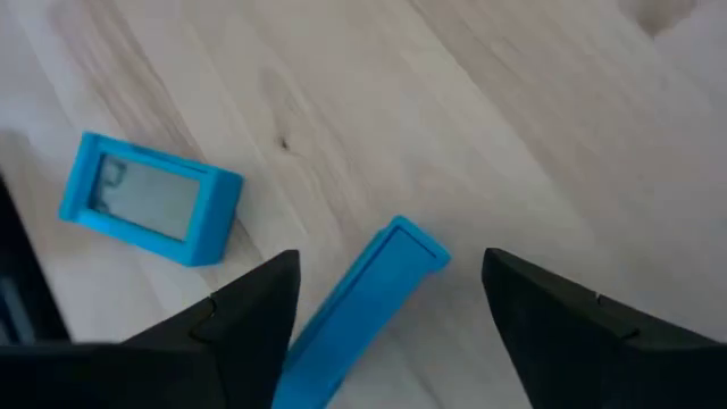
Query: Starting a slow upward pan at the bottom of the picture, which would a viewer see before the other: the blue stick @ x=364, y=301 or the blue clock-like block @ x=149, y=205?
A: the blue stick
B: the blue clock-like block
Result: A: the blue stick
Query: After a horizontal flip of the picture, which one should I tell a viewer is the leftmost, the blue stick @ x=364, y=301 or the blue clock-like block @ x=149, y=205?
A: the blue clock-like block
B: the blue stick
Result: B: the blue stick
Query: If the camera fired its flash, would the blue clock-like block @ x=149, y=205 catch less of that light than the blue stick @ x=364, y=301?
A: yes
B: no
Result: A: yes
Query: Suppose the left side of the image were blacked out. Would the blue clock-like block @ x=149, y=205 be hidden?
A: yes
B: no
Result: A: yes
Query: In the OpenGL convention, where the camera looks down the negative z axis, which object has the more negative z value, the blue clock-like block @ x=149, y=205 or the blue stick @ x=364, y=301?
A: the blue clock-like block
B: the blue stick
Result: A: the blue clock-like block
